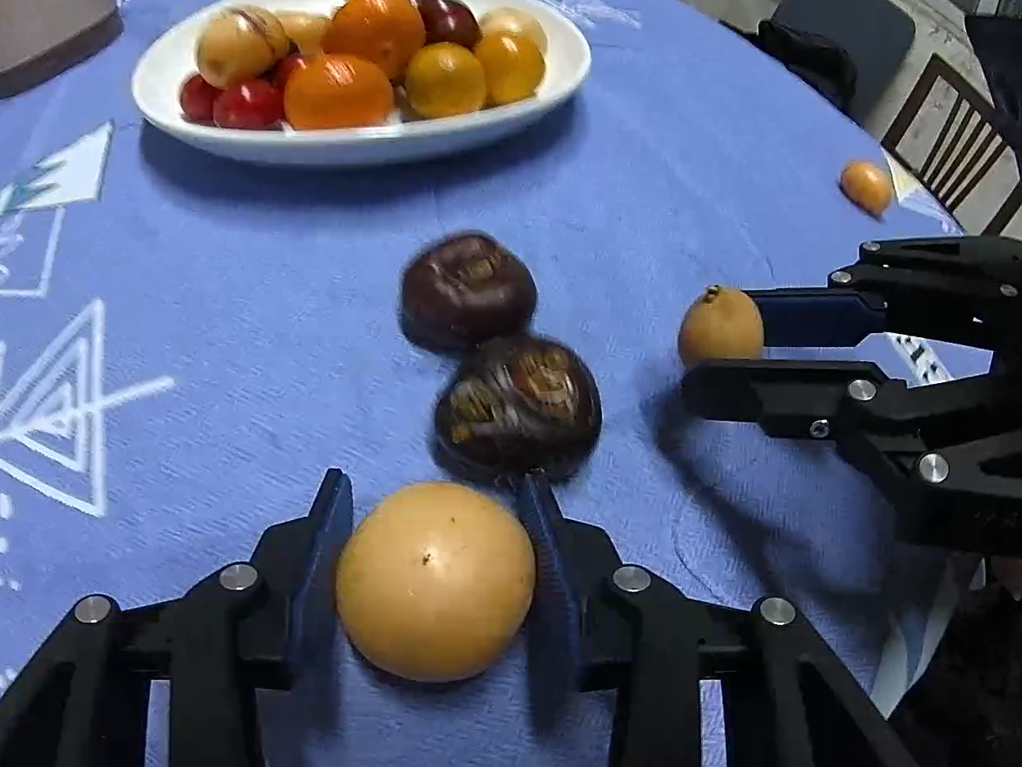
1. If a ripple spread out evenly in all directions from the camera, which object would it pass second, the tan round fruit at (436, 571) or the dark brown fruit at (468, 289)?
The dark brown fruit
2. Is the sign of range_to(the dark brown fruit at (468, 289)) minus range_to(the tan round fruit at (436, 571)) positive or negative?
Positive
